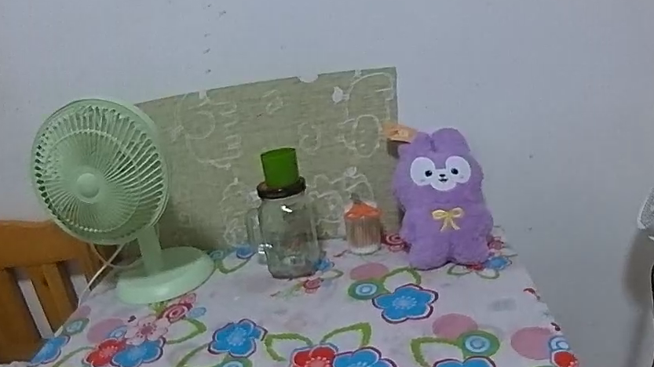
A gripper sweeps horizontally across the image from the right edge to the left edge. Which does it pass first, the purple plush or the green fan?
The purple plush

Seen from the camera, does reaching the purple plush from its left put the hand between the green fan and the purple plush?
Yes

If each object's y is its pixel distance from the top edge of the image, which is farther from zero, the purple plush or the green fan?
The purple plush

